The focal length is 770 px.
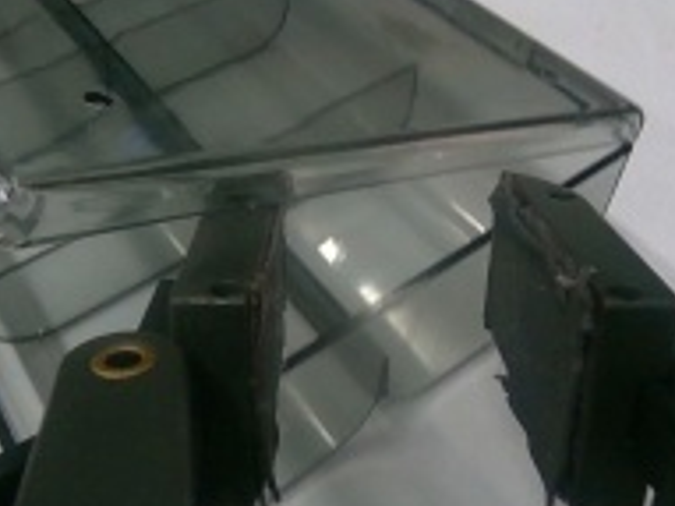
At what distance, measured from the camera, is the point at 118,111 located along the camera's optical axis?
211 millimetres

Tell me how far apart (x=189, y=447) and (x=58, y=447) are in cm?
1.0

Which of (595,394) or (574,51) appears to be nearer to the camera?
(595,394)

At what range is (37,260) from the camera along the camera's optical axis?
0.184 metres

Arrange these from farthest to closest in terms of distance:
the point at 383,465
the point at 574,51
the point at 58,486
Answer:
the point at 574,51, the point at 383,465, the point at 58,486

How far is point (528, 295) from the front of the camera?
91 millimetres

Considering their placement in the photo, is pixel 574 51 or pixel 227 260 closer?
pixel 227 260

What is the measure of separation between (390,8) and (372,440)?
0.104 meters

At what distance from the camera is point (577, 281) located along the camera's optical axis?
80mm

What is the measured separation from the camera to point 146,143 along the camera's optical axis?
0.661ft

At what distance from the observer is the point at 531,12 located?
0.838ft

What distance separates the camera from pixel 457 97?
0.604 ft

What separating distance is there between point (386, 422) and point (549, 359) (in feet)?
0.264

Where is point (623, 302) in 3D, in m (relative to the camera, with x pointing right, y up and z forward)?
(0.027, -0.005, 0.075)

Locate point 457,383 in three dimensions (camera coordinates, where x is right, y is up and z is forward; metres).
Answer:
(0.025, -0.028, 0.167)

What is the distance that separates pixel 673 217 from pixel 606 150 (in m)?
0.072

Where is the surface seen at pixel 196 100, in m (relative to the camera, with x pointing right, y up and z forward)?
(-0.041, 0.044, 0.219)

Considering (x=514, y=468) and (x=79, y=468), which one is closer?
(x=79, y=468)

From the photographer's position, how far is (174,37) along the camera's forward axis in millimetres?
214

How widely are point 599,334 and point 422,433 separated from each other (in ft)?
0.294

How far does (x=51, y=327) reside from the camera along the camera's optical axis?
17.2cm

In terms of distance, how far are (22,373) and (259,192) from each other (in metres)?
0.096

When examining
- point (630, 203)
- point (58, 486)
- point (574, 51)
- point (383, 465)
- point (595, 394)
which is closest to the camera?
point (58, 486)
